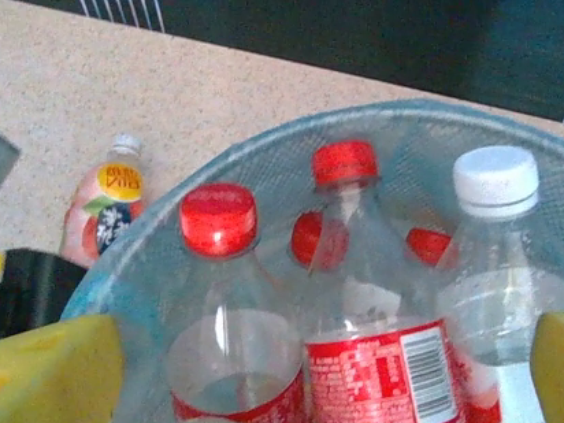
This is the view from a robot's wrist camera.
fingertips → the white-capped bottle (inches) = 5.0
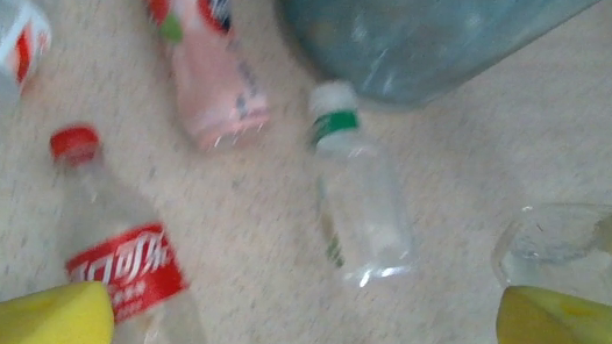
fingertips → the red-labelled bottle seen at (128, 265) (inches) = 7.6
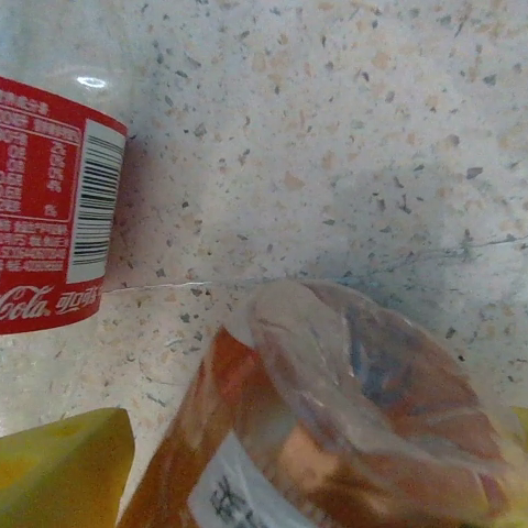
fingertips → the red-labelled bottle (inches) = 2.8
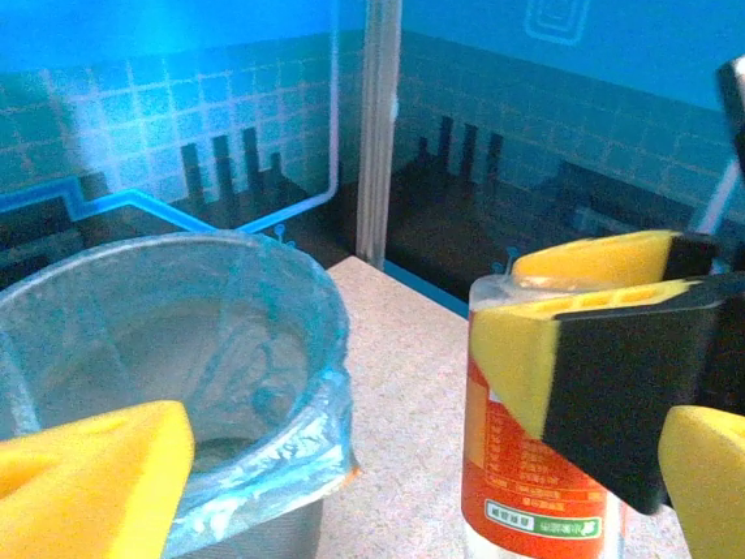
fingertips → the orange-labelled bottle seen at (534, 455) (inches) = 3.1
